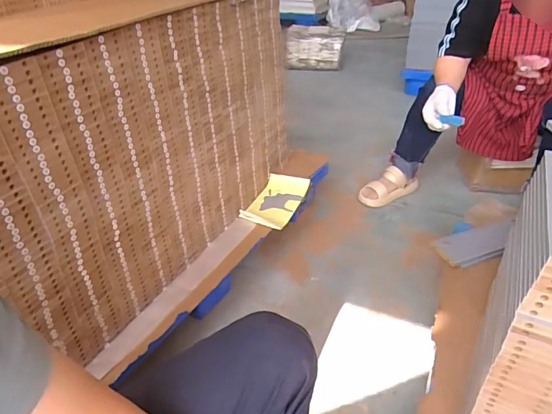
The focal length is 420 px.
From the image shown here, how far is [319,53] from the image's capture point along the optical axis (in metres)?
2.37

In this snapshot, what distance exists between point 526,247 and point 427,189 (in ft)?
2.40

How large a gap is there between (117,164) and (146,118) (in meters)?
0.10

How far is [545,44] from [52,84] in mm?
1025

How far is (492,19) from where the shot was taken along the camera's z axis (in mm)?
969

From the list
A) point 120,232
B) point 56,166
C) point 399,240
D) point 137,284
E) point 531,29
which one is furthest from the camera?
point 399,240

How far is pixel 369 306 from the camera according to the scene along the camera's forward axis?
3.459ft

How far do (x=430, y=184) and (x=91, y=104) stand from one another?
1131 mm

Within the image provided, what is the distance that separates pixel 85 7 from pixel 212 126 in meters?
0.34

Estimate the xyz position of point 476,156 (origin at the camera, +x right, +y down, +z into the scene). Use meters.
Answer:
(0.635, -0.161, 1.325)

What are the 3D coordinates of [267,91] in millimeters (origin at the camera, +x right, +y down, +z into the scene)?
(-22, -306, 1098)

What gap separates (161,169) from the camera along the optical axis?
2.688ft

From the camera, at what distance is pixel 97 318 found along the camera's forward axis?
763 mm

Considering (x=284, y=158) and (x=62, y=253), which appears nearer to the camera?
(x=62, y=253)

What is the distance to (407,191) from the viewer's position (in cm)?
139.9

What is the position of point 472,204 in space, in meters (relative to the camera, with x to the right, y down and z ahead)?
(0.632, -0.007, 1.344)

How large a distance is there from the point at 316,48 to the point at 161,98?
178.6cm

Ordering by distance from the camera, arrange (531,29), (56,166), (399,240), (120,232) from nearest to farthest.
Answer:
1. (56,166)
2. (120,232)
3. (531,29)
4. (399,240)

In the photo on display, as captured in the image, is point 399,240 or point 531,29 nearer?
point 531,29

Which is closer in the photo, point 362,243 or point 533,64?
point 533,64

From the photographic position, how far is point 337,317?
1033mm

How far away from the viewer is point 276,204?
1179 millimetres

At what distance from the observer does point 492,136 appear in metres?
1.24
